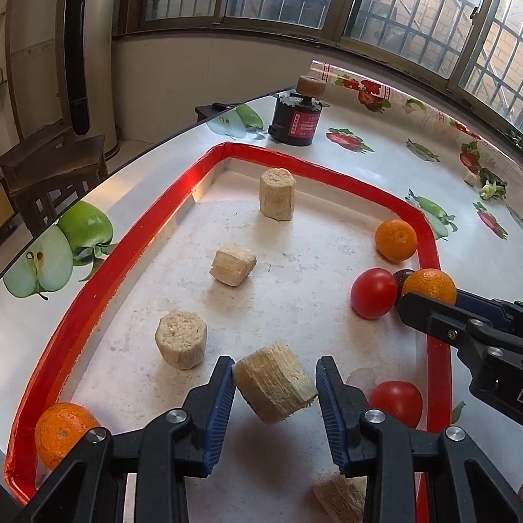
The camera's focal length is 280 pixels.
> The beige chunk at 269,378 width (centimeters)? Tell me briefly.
The span of the beige chunk at 269,378 from edge to edge is 2.7 centimeters.
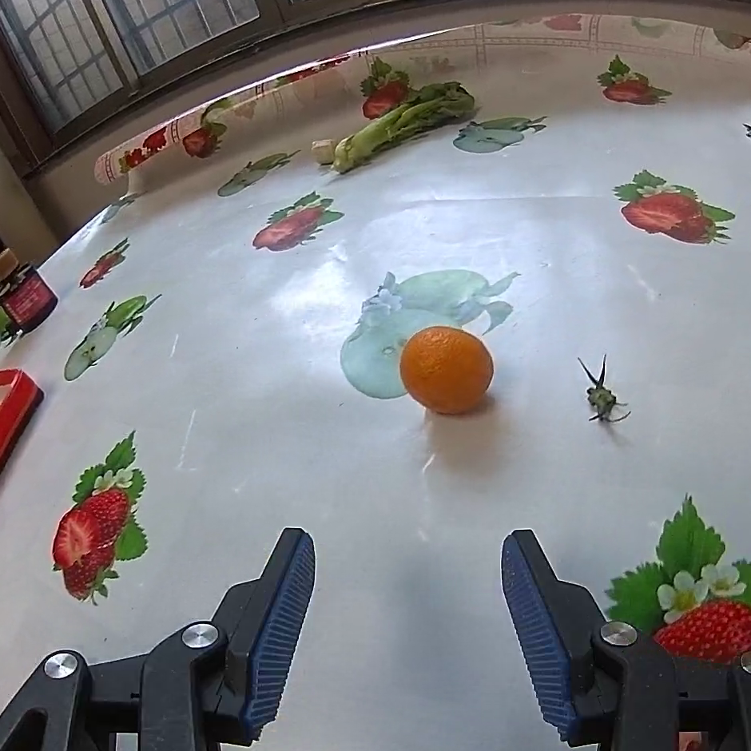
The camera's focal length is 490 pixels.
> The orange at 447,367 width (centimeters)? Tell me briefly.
The span of the orange at 447,367 from edge to edge is 3.6 centimeters.
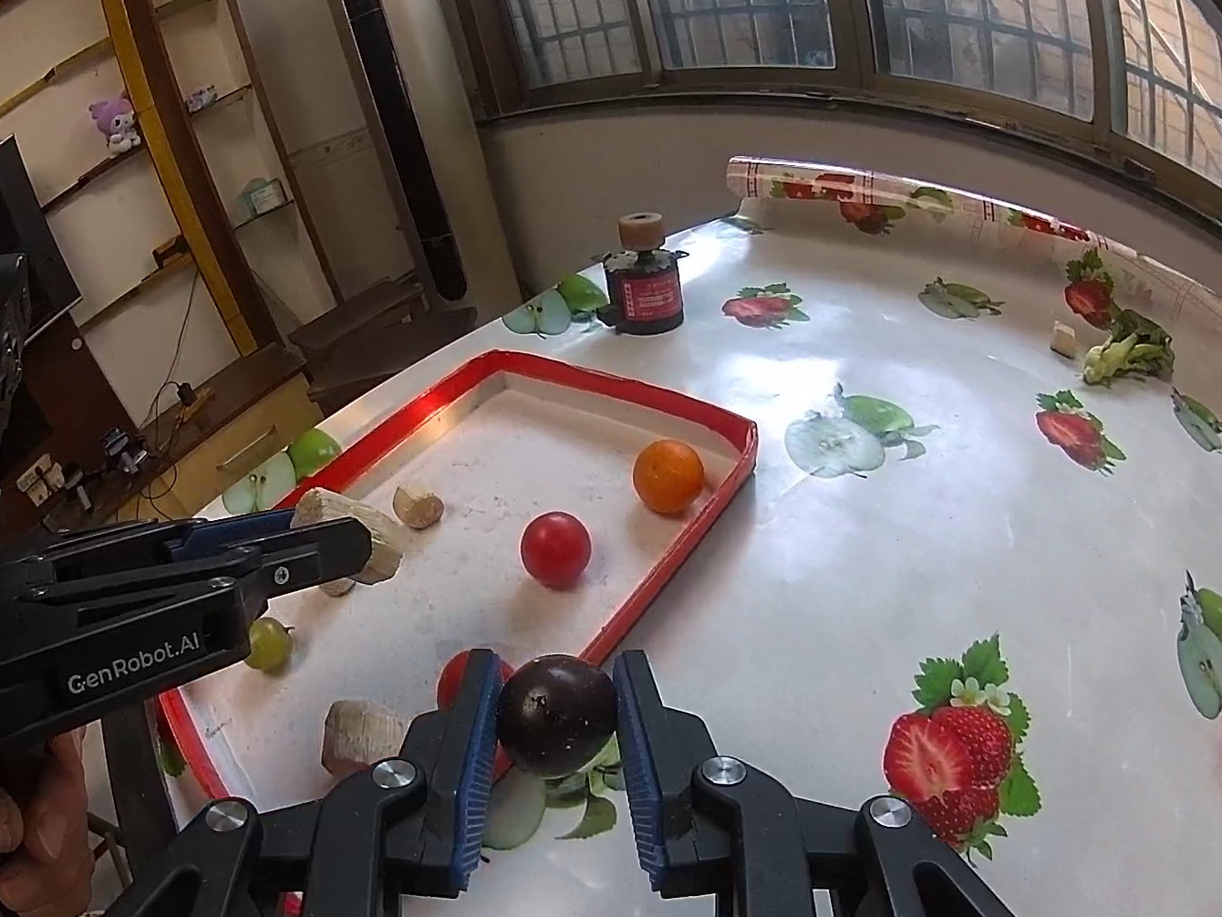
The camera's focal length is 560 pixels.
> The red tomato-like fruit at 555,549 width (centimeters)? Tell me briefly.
The span of the red tomato-like fruit at 555,549 from edge to edge is 3.1 centimeters.
